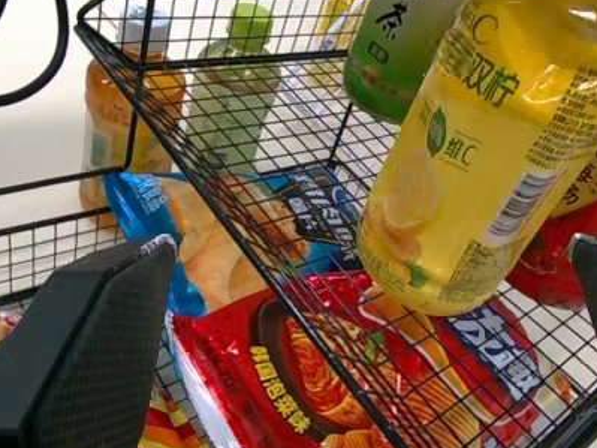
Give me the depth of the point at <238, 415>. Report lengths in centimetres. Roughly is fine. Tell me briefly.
The estimated depth of the point at <238, 415> from the camera is 27 cm.
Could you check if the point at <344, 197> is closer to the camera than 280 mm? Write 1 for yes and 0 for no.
0
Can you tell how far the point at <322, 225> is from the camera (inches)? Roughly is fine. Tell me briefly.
The camera is separated from the point at <322, 225> by 15 in.
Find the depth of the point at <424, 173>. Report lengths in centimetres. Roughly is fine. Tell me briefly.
The distance from the camera to the point at <424, 173> is 20 cm.
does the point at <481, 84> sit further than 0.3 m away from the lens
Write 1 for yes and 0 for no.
0
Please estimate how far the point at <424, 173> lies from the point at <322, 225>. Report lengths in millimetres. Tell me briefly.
distance from the point at <424, 173> to the point at <322, 225> is roughly 190 mm
